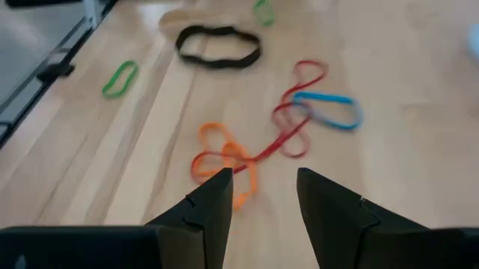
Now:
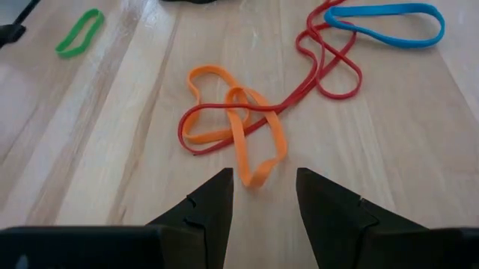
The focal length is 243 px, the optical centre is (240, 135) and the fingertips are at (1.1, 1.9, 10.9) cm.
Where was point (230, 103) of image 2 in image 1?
[225, 152]
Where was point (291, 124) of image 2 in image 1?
[261, 171]
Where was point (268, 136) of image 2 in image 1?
[246, 177]
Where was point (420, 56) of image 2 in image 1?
[346, 134]
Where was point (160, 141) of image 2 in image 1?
[177, 173]
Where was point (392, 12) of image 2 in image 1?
[334, 101]
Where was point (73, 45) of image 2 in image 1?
[115, 89]
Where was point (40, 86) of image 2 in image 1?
[88, 120]
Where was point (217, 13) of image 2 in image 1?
[223, 80]
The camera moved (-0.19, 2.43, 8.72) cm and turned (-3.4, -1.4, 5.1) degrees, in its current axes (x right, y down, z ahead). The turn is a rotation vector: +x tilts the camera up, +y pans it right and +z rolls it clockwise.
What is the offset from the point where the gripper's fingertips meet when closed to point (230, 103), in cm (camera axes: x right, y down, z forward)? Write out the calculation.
In image 1: (225, 152)
Lens distortion: small
Without the rotation = (225, 152) rotated by (3.4, 1.4, -5.1) degrees = (232, 139)
Disparity in y = 139 - 103 = 36 px
Pixels from centre = 139 - 135 = 4 px
Depth = (focal length * move down - pixels from centre * move ahead) / disparity = (243 * 2.43 - 4 * 8.72) / 36 = (590.49 - 34.88) / 36 = 555.61 / 36 = 15.4 cm
Right of the camera = (x - centre x) * depth / focal length = (230 - 240) * 15.4 / 243 = -0.6 cm
Down from the camera = (y - centre y) * depth / focal length = (103 - 135) * 15.4 / 243 = -2.0 cm
From the fingertips = (right, down, depth) - fingertips = (-0.6, -2.0, 15.4) - (1.1, 1.9, 10.9) = (-1.7, -3.9, 4.5) cm
Between the fingers? no
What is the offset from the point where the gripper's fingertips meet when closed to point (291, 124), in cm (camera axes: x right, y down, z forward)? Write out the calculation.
In image 1: (261, 171)
Lens distortion: small
Without the rotation = (261, 171) rotated by (3.4, 1.4, -5.1) degrees = (269, 154)
Disparity in y = 154 - 124 = 30 px
Pixels from centre = 154 - 135 = 19 px
Depth = (focal length * move down - pixels from centre * move ahead) / disparity = (243 * 2.43 - 19 * 8.72) / 30 = (590.49 - 165.68) / 30 = 424.81 / 30 = 14.2 cm
Right of the camera = (x - centre x) * depth / focal length = (291 - 240) * 14.2 / 243 = 3.0 cm
Down from the camera = (y - centre y) * depth / focal length = (124 - 135) * 14.2 / 243 = -0.6 cm
From the fingertips = (right, down, depth) - fingertips = (3.0, -0.6, 14.2) - (1.1, 1.9, 10.9) = (1.9, -2.5, 3.3) cm
Between the fingers? no
